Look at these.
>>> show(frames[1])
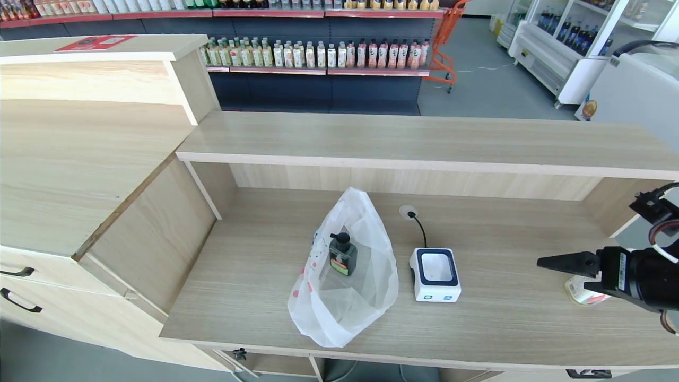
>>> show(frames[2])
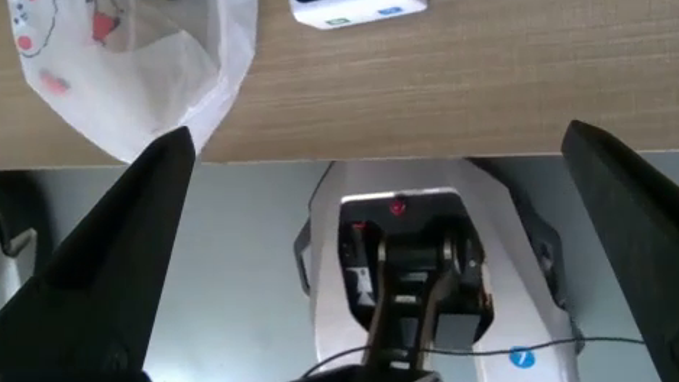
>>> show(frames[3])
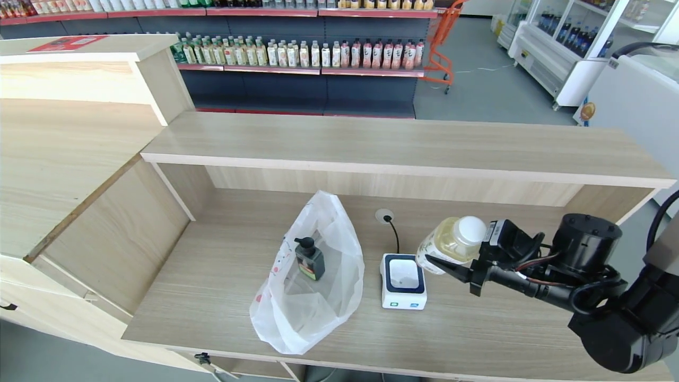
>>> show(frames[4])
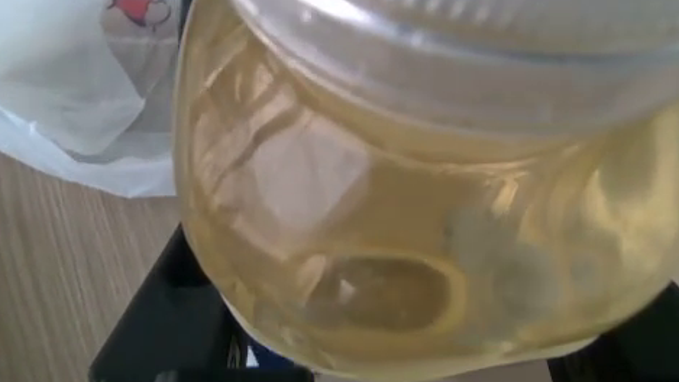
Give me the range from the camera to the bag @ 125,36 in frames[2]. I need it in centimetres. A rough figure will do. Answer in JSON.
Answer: {"answer_cm": 50}
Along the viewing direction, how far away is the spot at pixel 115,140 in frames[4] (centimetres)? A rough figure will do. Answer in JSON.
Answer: {"answer_cm": 35}
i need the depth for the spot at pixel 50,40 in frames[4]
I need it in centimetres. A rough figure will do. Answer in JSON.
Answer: {"answer_cm": 37}
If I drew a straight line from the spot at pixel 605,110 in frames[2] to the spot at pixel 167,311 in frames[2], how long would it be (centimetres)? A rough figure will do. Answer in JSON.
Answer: {"answer_cm": 170}
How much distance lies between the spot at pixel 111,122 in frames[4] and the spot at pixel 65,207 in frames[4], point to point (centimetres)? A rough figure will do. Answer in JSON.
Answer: {"answer_cm": 7}
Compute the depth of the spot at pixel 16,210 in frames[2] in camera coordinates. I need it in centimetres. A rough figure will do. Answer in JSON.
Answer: {"answer_cm": 163}
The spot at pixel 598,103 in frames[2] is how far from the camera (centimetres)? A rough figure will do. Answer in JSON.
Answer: {"answer_cm": 33}
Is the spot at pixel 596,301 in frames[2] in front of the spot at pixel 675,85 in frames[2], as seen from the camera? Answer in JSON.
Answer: {"answer": false}
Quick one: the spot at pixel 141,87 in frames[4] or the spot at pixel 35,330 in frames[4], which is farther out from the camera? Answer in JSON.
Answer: {"answer": "spot at pixel 141,87 in frames[4]"}
